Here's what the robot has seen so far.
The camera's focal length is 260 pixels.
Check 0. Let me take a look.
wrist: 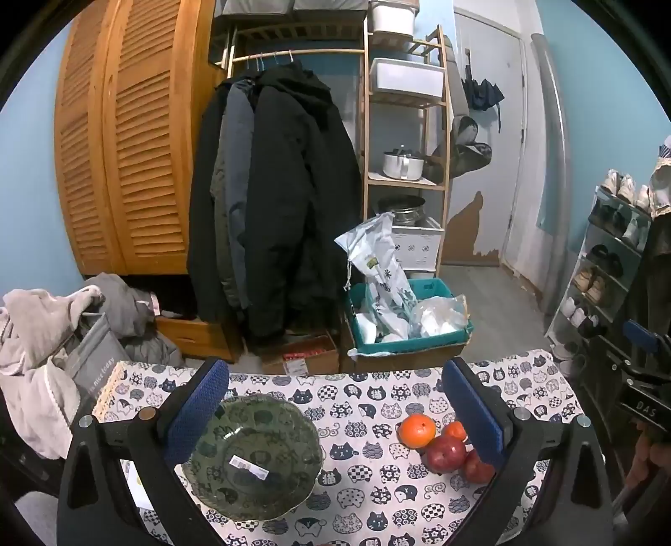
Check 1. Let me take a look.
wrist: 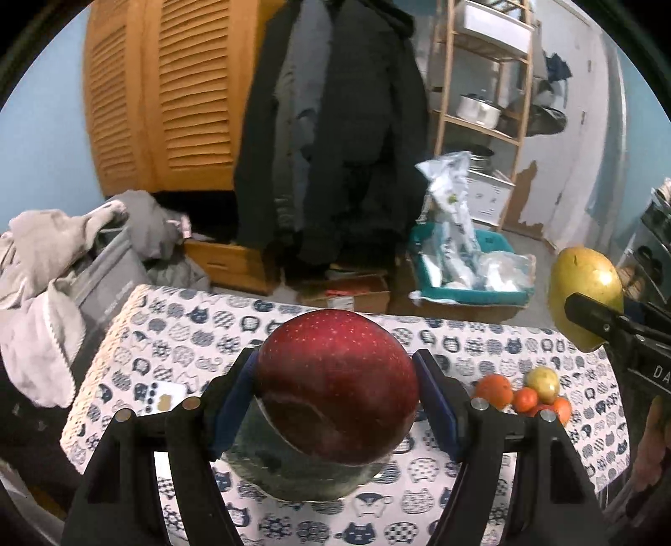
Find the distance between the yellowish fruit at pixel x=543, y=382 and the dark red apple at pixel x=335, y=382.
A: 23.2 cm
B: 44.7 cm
B
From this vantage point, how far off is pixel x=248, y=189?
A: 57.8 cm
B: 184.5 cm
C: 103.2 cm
A
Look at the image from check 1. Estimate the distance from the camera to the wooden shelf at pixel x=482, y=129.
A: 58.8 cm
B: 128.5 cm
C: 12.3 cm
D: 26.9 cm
A
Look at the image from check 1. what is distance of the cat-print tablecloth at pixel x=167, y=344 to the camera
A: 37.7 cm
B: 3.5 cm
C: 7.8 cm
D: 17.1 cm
A
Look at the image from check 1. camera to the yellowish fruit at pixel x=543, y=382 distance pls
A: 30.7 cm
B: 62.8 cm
A
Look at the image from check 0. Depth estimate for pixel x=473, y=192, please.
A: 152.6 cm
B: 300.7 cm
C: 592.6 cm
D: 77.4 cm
A
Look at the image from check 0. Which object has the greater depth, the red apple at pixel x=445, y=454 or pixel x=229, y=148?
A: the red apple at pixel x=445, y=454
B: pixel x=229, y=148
B
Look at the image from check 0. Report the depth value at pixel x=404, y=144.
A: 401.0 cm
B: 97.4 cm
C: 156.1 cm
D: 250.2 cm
B
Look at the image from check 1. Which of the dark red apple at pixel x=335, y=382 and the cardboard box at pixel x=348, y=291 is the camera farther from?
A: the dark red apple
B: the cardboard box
B
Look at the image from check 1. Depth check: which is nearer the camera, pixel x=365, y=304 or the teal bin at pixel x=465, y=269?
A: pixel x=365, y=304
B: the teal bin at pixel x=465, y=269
B
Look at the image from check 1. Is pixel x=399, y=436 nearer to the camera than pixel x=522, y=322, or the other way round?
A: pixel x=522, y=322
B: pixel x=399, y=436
B
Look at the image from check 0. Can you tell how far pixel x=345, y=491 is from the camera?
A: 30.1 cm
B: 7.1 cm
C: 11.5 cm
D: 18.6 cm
A
